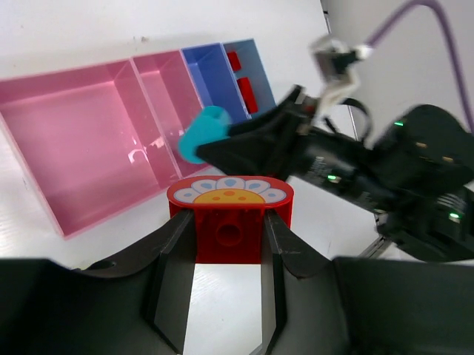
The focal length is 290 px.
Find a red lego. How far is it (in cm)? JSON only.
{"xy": [229, 205], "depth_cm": 13.0}
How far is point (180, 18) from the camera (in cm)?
48.1
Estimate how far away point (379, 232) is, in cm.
29.4
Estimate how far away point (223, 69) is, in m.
0.455
